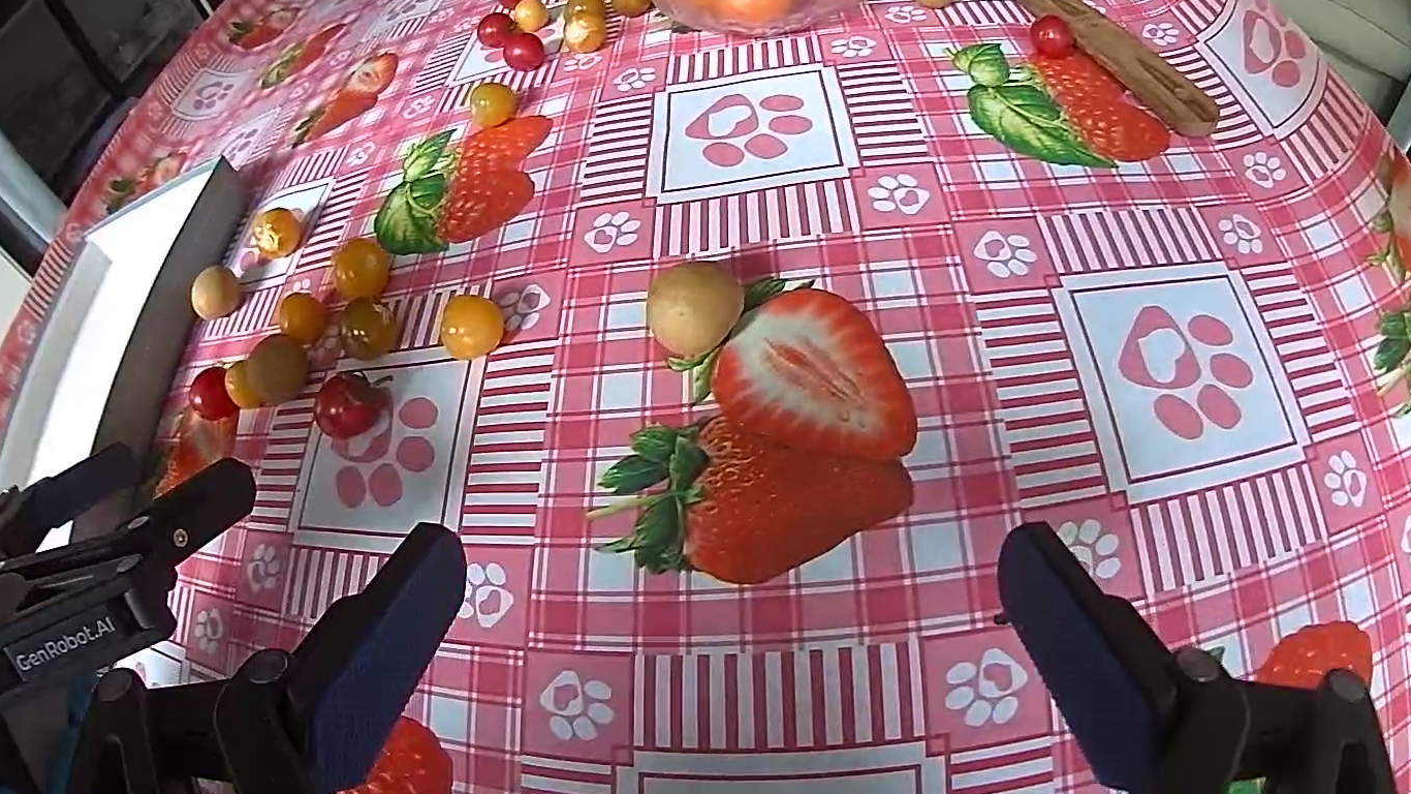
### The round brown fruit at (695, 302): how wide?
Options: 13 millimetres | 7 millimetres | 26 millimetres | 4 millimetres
26 millimetres

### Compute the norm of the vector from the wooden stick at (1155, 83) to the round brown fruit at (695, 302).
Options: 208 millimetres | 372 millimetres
208 millimetres

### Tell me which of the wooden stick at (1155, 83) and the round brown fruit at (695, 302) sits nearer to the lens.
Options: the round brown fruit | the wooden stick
the round brown fruit

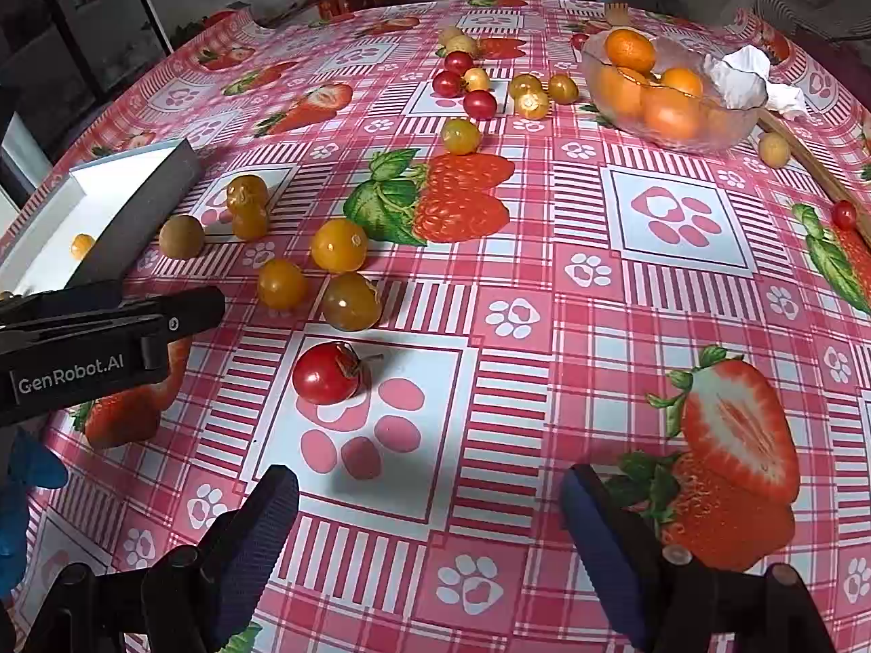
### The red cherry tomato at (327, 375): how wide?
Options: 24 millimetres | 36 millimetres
24 millimetres

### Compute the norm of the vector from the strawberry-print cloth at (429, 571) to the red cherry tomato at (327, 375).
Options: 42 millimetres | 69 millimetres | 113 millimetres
69 millimetres

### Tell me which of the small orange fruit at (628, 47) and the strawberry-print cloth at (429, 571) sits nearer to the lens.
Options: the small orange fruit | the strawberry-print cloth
the strawberry-print cloth

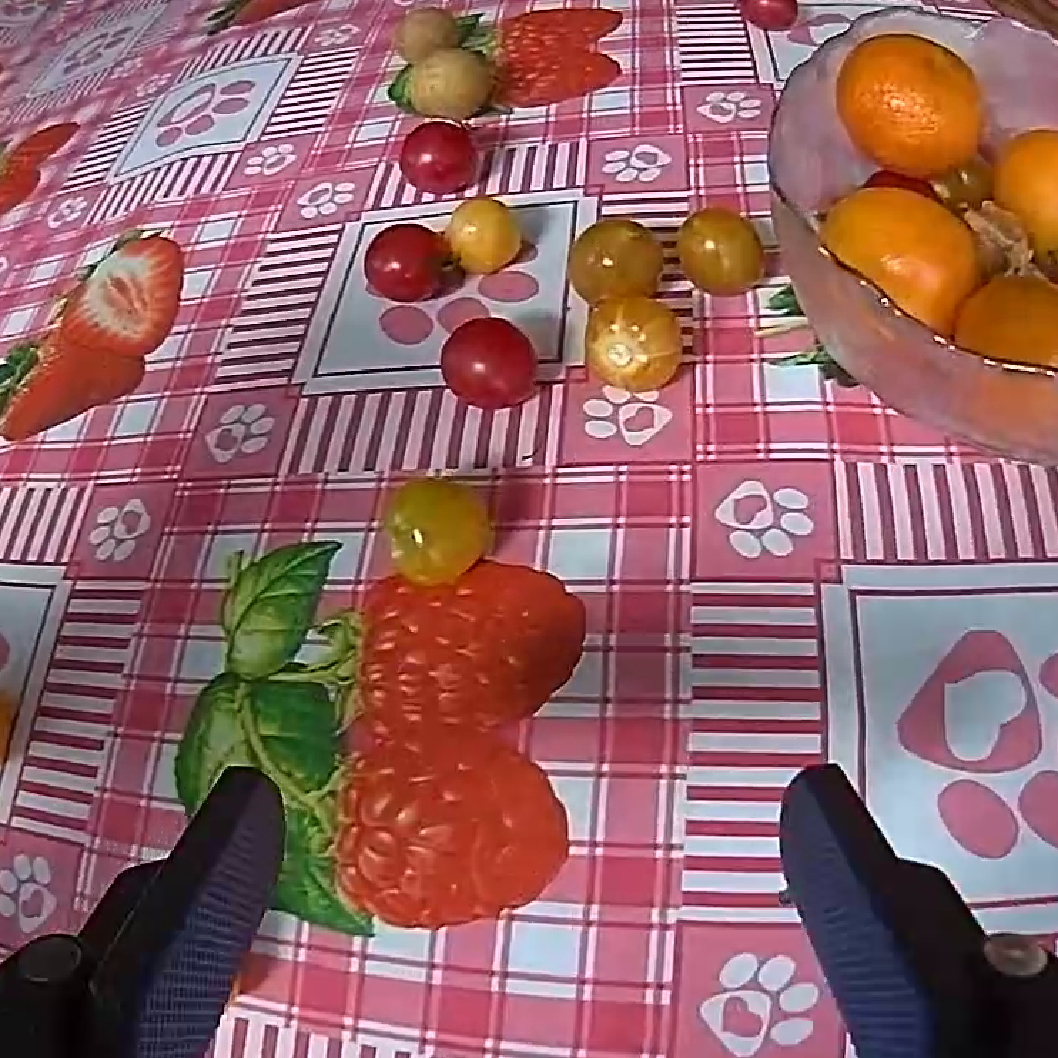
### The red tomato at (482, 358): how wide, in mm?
21 millimetres.

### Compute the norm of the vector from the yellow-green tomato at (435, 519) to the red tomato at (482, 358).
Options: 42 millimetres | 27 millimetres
42 millimetres

